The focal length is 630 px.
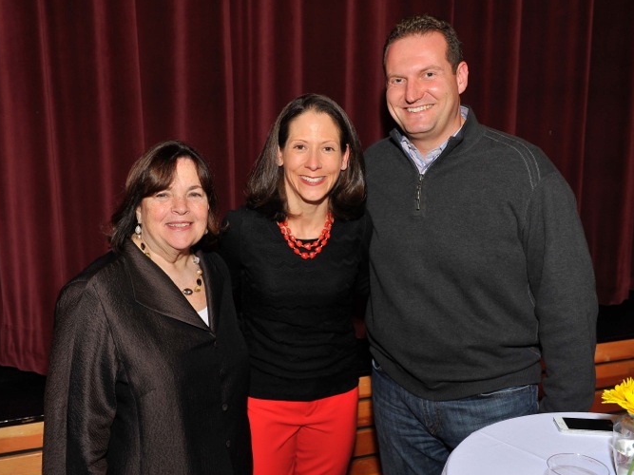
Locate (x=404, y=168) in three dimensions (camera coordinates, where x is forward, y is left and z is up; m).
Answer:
(1.85, -0.26, 0.20)

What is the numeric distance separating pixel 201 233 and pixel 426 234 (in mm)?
601

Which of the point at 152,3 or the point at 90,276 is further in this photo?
the point at 152,3

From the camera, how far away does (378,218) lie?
186 cm

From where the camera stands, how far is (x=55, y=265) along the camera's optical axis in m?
2.49

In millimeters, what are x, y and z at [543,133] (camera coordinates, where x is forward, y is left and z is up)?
(3233, -1169, 537)

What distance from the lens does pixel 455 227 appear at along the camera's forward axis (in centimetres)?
167

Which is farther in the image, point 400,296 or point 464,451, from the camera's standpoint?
point 400,296

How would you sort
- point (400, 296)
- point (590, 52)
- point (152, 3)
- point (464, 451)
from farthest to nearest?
point (590, 52) > point (152, 3) > point (400, 296) > point (464, 451)

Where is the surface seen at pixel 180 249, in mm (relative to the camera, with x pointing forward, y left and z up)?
(1586, 345, -30)

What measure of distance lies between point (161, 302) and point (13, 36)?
4.62 feet

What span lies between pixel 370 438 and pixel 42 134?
1792mm

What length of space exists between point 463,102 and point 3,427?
2360 millimetres

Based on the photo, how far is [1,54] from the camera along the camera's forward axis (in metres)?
2.30

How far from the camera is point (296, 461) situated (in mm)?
1920

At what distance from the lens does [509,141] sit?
1703mm

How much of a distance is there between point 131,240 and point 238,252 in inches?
14.0

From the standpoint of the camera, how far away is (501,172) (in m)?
1.65

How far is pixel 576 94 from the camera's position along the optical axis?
10.7 feet

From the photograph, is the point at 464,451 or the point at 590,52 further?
the point at 590,52

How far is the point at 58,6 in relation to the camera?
232 centimetres

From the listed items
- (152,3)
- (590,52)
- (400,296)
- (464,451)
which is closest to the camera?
(464,451)

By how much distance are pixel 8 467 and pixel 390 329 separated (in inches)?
57.5
